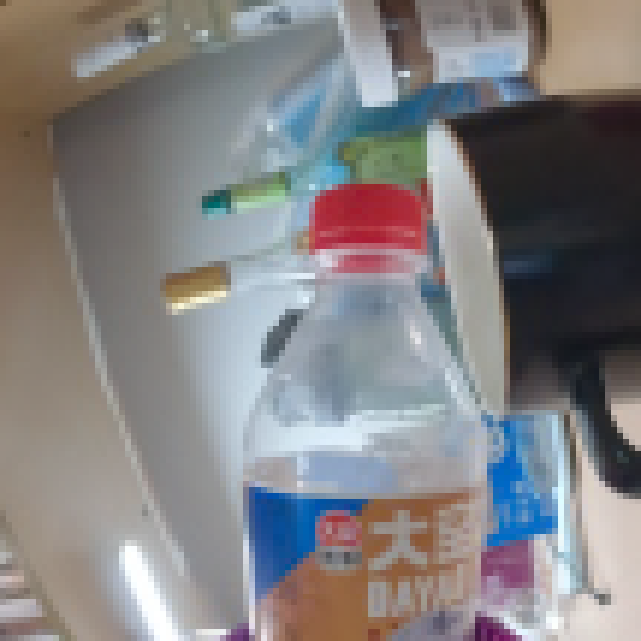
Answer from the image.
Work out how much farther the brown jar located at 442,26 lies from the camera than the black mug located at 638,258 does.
159 millimetres
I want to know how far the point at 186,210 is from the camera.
685 millimetres
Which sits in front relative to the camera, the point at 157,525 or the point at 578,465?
The point at 578,465
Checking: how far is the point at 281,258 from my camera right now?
393 millimetres
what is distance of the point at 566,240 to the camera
102 millimetres
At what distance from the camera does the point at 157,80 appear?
669 millimetres
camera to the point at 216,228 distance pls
684 millimetres
